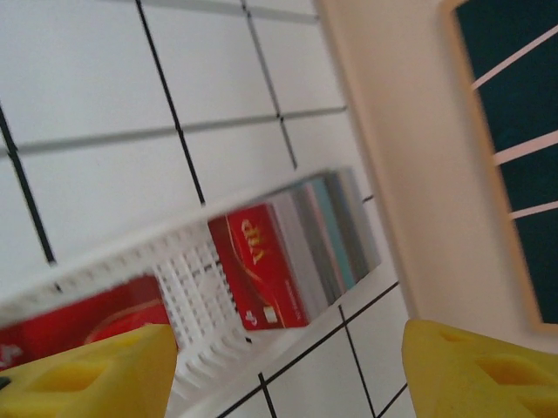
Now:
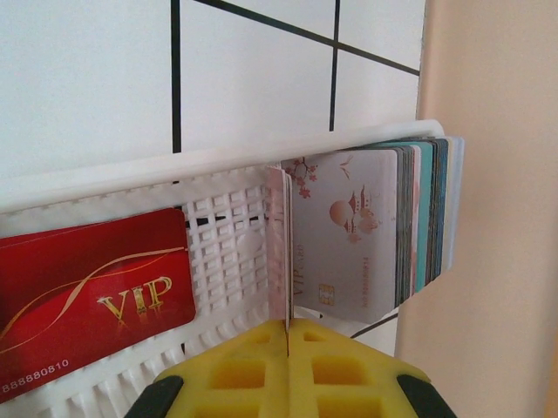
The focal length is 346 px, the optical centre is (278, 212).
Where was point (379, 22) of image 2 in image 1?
[307, 91]
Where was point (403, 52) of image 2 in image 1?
[331, 102]
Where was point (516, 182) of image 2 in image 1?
[442, 159]
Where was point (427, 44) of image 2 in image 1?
[347, 89]
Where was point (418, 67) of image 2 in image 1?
[345, 106]
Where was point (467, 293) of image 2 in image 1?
[444, 249]
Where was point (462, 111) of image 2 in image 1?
[388, 124]
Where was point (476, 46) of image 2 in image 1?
[380, 79]
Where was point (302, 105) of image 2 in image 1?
[274, 163]
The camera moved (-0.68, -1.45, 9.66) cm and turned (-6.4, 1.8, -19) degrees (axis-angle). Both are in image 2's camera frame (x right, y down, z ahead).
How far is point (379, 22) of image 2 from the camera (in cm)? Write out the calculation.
Same point in image 1: (307, 91)
Lens distortion: small
Without the rotation = (307, 91) rotated by (6.4, -1.8, 19) degrees = (343, 62)
Shift in y = 62 − 22 = 40 px
Pixels from centre = 62 − 212 = -150 px
Depth = (focal length × move down − pixels from centre × move ahead) ÷ shift = (346 × (-1.45) − (-150) × 9.66) ÷ 40 = (-501.7 − (-1449)) ÷ 40 = 947.3 ÷ 40 = 23.7 cm
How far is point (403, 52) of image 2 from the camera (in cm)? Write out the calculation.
Same point in image 1: (331, 102)
Lens distortion: small
Without the rotation = (331, 102) rotated by (6.4, -1.8, 19) degrees = (362, 82)
Shift in x = 362 − 403 = -41 px
Pixels from centre = 362 − 278 = 84 px
Depth = (focal length × move right − pixels from centre × move ahead) ÷ shift = (346 × (-0.68) − 84 × 9.66) ÷ (-41) = (-235.28 − 811.44) ÷ (-41) = -1046.72 ÷ (-41) = 25.5 cm
